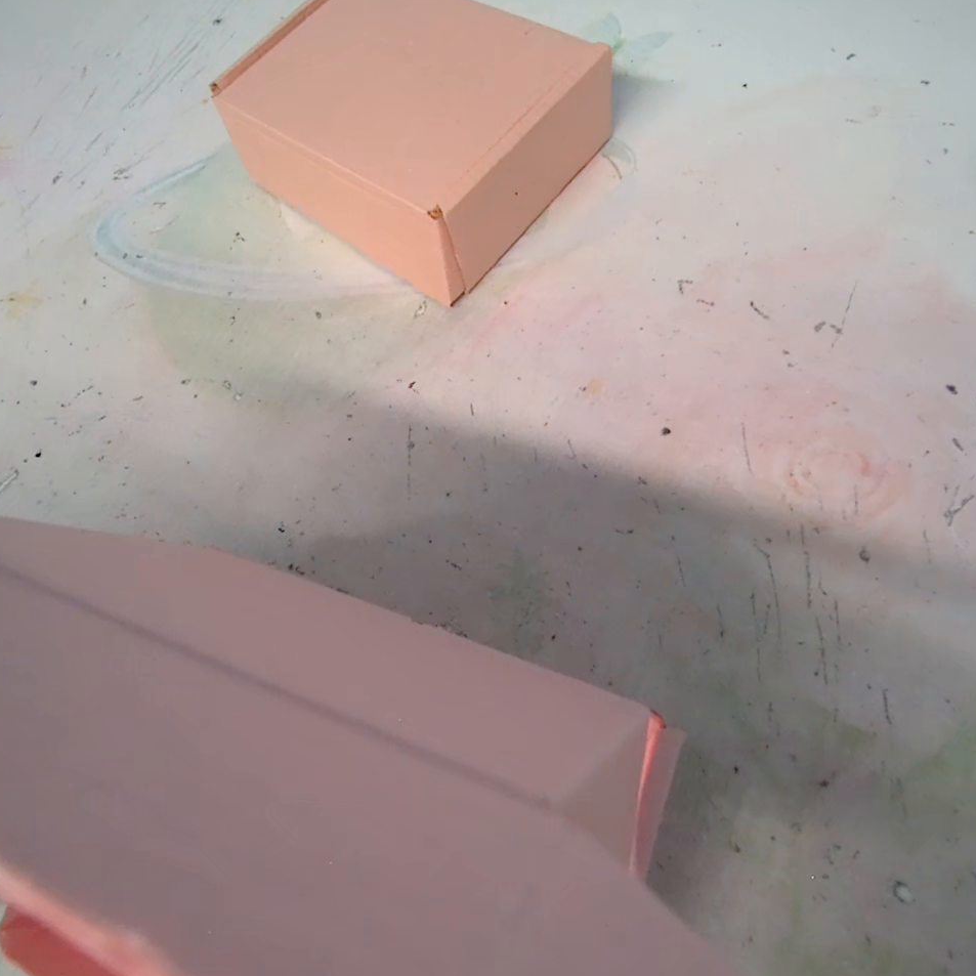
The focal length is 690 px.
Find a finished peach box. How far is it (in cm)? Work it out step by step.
Position in the image: (416, 133)
Endpoints: (332, 233), (481, 4)
Size in pixels = sqrt((481 - 332)^2 + (233 - 4)^2) = 273 px
Actual size: about 11.5 cm
Distance from the camera = focal length * actual size / size in pixels = 690 * 11.5 / 273 = 29.1 cm
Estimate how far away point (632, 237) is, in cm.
29.2
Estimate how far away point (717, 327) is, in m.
0.27
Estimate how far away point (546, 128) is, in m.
0.28
